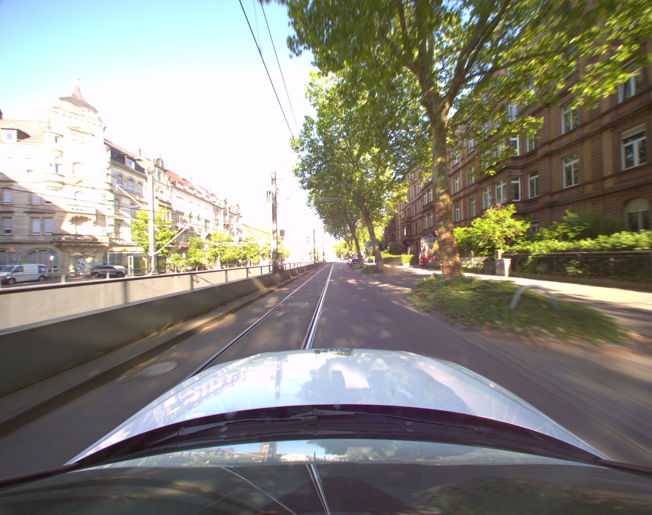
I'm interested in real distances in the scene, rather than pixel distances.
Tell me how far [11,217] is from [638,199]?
55.7 metres

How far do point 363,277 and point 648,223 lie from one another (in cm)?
1553

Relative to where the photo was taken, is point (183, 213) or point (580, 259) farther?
point (183, 213)

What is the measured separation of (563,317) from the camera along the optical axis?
14.5ft

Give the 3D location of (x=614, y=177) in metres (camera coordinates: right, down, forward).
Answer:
(16.20, -4.40, 13.92)

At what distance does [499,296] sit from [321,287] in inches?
336

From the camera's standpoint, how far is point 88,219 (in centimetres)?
3081

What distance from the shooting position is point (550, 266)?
11648mm

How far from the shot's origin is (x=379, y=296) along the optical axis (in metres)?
9.68

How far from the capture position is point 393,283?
14.4 meters

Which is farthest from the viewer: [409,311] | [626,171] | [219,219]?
[219,219]

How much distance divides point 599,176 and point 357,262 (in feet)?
89.4

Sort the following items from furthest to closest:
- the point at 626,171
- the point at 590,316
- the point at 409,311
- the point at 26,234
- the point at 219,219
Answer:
the point at 219,219 > the point at 26,234 > the point at 626,171 > the point at 409,311 > the point at 590,316

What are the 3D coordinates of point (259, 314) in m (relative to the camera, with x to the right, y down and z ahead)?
(-1.99, 1.62, 6.86)

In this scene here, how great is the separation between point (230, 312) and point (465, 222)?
100ft

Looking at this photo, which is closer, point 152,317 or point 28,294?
point 152,317

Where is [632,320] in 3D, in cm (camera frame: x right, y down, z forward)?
(598, 127, 484)

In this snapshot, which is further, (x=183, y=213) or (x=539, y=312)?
(x=183, y=213)

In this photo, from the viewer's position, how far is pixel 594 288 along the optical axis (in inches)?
343

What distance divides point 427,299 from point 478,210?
81.3 feet

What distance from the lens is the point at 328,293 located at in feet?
34.5

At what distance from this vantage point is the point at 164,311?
200 inches

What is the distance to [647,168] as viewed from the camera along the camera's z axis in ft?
40.9
